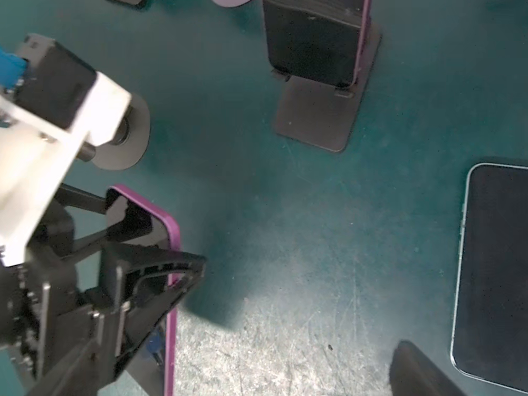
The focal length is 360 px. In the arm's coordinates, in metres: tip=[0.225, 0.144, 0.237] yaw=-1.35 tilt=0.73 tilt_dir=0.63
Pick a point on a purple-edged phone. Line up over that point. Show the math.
Purple-edged phone: at (158, 370)
Where the gripper would land: (330, 274)
Gap right in the image ≈ -0.113 m
Gap up in the image ≈ -0.057 m
Image right, in the arm's axes = (cos(yaw), sin(yaw)) = (cos(-1.35), sin(-1.35)) = (0.219, -0.976)
Image up, in the arm's axes = (-sin(yaw), cos(yaw)) = (0.976, 0.219)
Move = gap right × image right + gap up × image up = -0.113 × (0.219, -0.976) + (-0.057) × (0.976, 0.219) = (-0.080, 0.098) m
New position = tip + move = (0.225, 0.144) + (-0.080, 0.098) = (0.145, 0.242) m
Distance to move = √((-0.080)² + 0.098²) = 0.127 m
Lined up before the move (within 0.02 m)? 0.127 ≥ 0.02, so no
